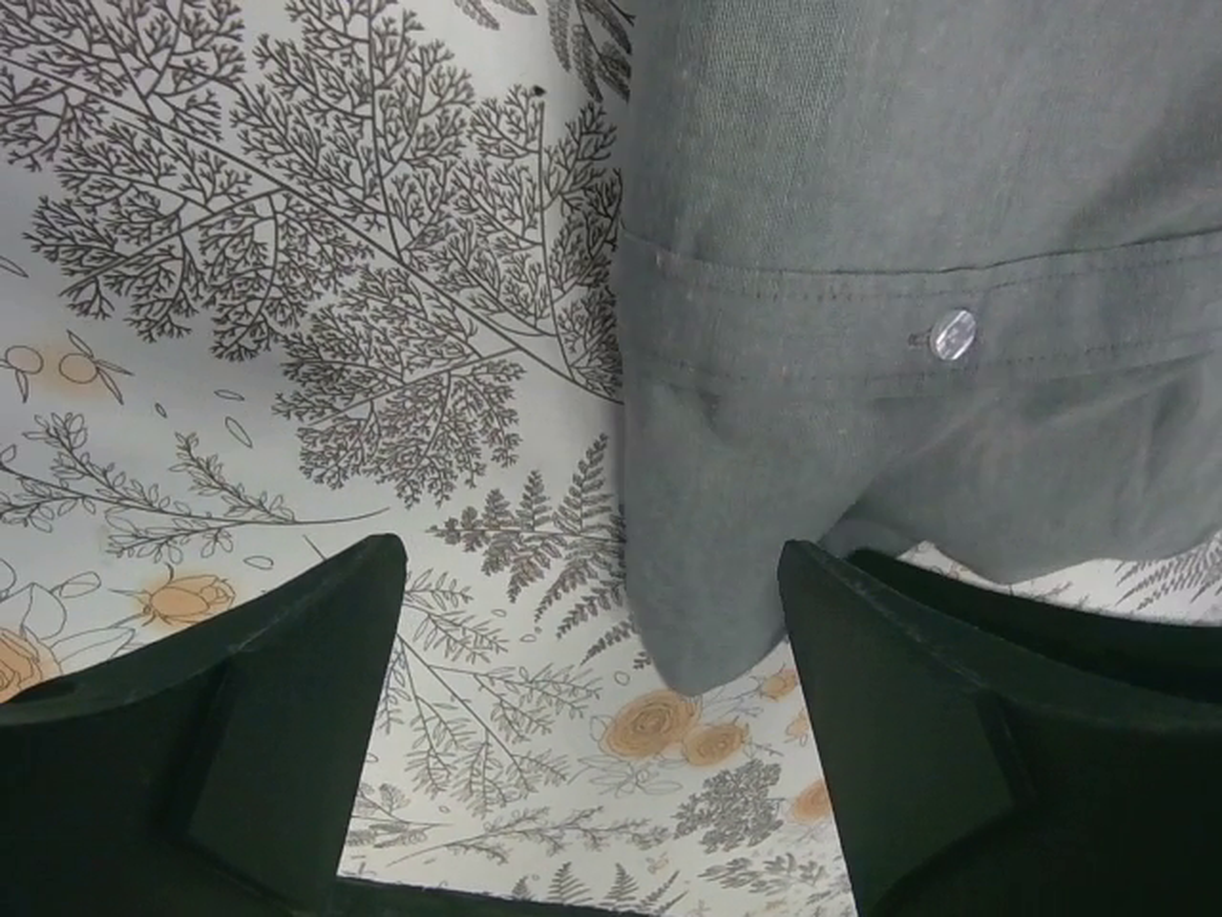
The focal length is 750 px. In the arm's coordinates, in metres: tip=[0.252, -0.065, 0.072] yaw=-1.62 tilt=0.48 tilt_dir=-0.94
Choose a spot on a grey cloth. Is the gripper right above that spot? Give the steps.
Grey cloth: at (854, 172)
Going straight down, the gripper lands at: (509, 421)
Error right in the picture ≈ 0.058 m
Error up in the picture ≈ 0.066 m
Picture right, in the arm's axes = (cos(yaw), sin(yaw)) = (cos(-1.62), sin(-1.62)) = (-0.049, -0.999)
Picture up, in the arm's axes = (-sin(yaw), cos(yaw)) = (0.999, -0.049)
Move = error right × picture right + error up × picture up = 0.058 × (-0.049, -0.999) + 0.066 × (0.999, -0.049) = (0.063, -0.061) m
New position = tip + move = (0.252, -0.065) + (0.063, -0.061) = (0.315, -0.126) m
Distance to move = √(0.063² + (-0.061)²) = 0.088 m
Lined up (within 0.02 m)? 0.088 ≥ 0.02, so no
